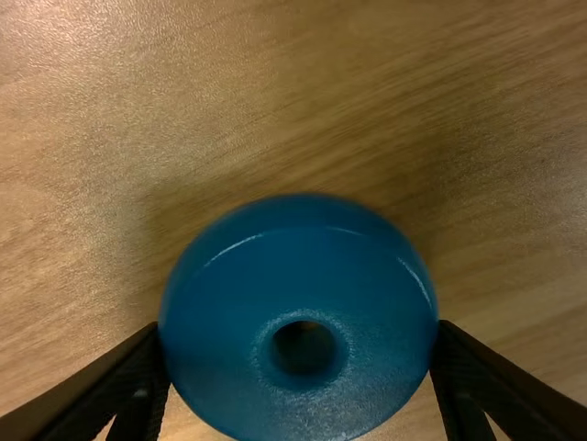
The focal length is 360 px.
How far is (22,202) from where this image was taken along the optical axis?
8.5 cm

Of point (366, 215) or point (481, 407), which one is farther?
point (366, 215)

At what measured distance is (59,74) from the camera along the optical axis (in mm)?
76

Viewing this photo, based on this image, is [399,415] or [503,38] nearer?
[503,38]

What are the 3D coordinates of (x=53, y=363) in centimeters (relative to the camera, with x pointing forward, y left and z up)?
(10.1, 6.9, -4.1)

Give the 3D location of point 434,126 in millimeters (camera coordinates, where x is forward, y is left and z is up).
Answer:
(86, -33, 22)

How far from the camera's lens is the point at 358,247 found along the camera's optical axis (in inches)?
3.03

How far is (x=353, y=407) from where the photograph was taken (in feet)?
0.287

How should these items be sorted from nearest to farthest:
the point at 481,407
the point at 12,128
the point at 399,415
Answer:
the point at 481,407 < the point at 12,128 < the point at 399,415

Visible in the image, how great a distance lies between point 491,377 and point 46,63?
0.108 m

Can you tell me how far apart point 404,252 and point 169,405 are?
8.5 centimetres

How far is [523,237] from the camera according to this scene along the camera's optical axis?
9.8 centimetres

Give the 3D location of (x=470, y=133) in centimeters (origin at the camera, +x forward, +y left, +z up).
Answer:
(8.7, -4.2, 2.1)

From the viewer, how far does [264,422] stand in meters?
0.087

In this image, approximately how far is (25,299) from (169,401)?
4.9 centimetres

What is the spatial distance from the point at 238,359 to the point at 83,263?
4.7 centimetres

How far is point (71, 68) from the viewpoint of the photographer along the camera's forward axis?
0.076m

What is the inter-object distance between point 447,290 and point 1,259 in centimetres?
11.9

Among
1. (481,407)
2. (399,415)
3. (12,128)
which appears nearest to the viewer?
(481,407)

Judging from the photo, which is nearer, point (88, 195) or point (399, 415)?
point (88, 195)

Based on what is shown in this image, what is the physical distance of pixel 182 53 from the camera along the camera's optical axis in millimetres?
77

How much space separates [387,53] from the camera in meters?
0.080

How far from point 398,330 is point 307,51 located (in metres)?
0.066
